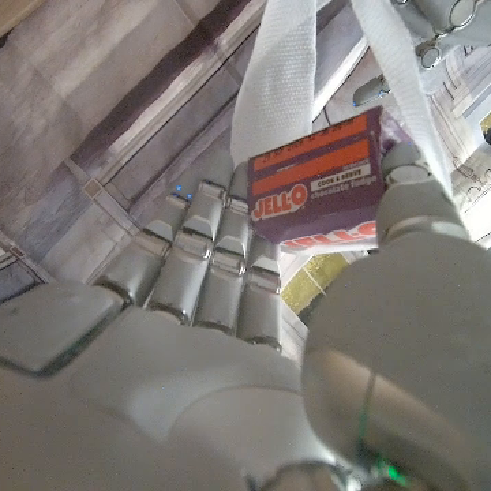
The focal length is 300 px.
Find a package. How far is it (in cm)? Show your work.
Position in the image: (319, 192)
Edges: (311, 135), (357, 248)
Apparent size = √((357 − 311)² + (248 − 135)²) = 122 px
Physical size ≈ 4.6 cm
Distance = focal length × physical size ÷ apparent size = 300 × 4.6 ÷ 122 = 11.3 cm
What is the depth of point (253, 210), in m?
0.14
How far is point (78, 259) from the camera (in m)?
0.56
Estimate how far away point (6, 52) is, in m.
0.46
